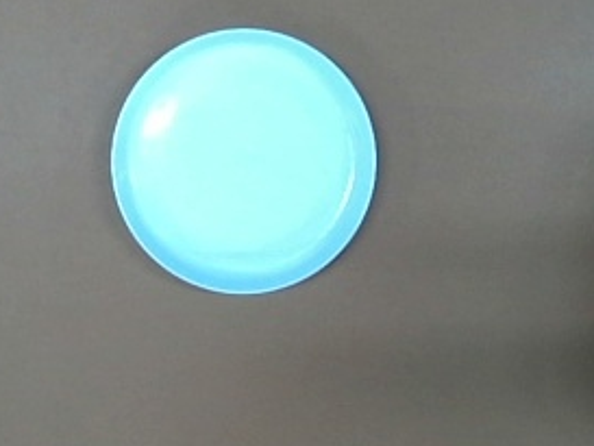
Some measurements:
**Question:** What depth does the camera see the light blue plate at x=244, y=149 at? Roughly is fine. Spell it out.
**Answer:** Sixty centimetres.

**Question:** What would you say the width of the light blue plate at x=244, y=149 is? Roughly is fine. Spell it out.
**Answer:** Nineteen centimetres.

